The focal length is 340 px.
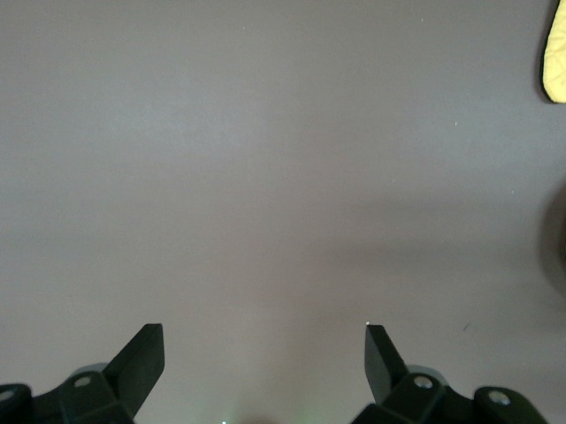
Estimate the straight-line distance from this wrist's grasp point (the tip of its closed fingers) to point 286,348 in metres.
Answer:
0.54

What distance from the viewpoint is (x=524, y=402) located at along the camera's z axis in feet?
0.31

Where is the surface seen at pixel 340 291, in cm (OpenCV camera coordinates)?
(10.4, 14.2, 64.5)

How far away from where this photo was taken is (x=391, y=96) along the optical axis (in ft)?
1.91

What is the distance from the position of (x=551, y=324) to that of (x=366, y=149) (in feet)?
1.60

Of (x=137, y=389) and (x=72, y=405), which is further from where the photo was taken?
(x=137, y=389)

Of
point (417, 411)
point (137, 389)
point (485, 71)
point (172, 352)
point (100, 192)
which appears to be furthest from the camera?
point (172, 352)

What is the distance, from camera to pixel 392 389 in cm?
11.0

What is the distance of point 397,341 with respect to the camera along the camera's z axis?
0.66m

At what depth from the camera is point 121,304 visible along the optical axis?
0.67 meters

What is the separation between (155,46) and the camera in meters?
0.58

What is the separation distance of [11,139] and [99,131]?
0.538ft

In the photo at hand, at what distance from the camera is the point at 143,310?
666 millimetres

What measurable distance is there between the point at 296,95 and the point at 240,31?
0.466 feet

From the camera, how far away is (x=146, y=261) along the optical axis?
2.127ft

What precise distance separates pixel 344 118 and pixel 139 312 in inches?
20.95

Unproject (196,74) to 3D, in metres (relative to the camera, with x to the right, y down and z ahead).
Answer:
(-0.153, -0.243, 0.586)

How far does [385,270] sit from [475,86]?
0.35 m

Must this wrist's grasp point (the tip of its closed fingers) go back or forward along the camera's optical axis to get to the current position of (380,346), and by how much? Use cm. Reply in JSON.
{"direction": "back", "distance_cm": 3.7}

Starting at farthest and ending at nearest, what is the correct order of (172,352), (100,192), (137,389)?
(172,352)
(100,192)
(137,389)

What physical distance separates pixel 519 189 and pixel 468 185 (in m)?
0.09

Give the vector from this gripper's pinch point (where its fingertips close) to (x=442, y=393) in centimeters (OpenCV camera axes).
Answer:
(5.6, -1.0, -6.5)

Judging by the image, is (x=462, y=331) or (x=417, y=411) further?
(x=462, y=331)

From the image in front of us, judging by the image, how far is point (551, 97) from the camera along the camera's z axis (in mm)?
560

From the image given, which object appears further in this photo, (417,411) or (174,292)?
(174,292)

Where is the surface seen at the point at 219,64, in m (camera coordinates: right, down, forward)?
(-0.113, -0.258, 0.582)

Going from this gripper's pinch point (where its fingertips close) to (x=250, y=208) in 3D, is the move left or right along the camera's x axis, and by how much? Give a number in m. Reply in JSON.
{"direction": "left", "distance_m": 0.053}
